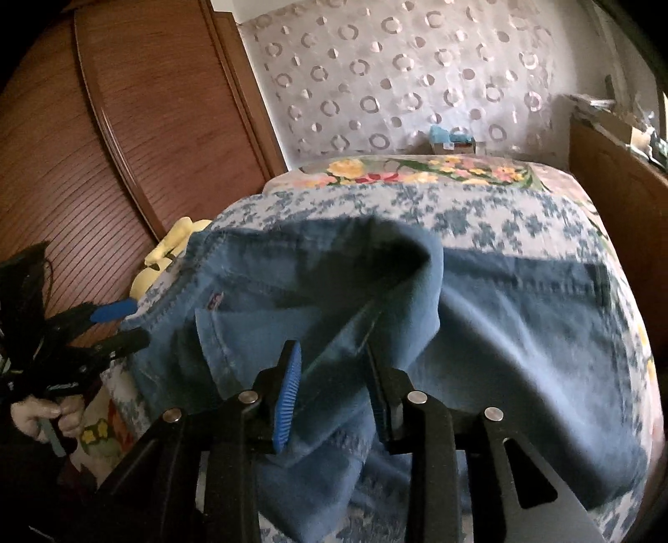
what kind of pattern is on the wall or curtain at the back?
it has rows of ring shapes and small dots on a pale background.

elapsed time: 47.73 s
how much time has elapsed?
47.73 seconds

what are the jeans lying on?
a bed with a floral cover

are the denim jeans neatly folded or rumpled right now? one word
rumpled

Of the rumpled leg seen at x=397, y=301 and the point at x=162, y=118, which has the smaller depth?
rumpled leg seen at x=397, y=301

